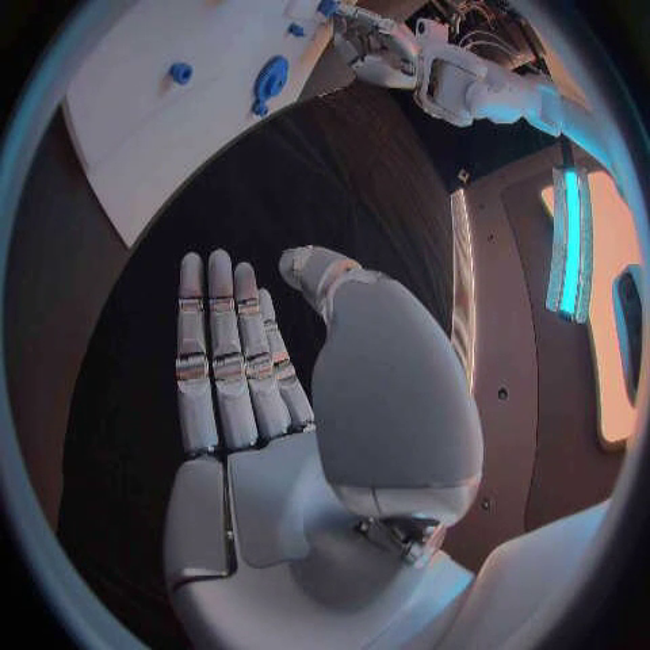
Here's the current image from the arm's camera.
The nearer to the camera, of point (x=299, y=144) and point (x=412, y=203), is point (x=299, y=144).
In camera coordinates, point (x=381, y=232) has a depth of 1014 mm.
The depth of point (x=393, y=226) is 1085 mm.
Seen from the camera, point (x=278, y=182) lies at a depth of 699 mm.
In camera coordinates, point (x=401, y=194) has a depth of 1165 mm.
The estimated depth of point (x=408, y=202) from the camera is 1208 mm.
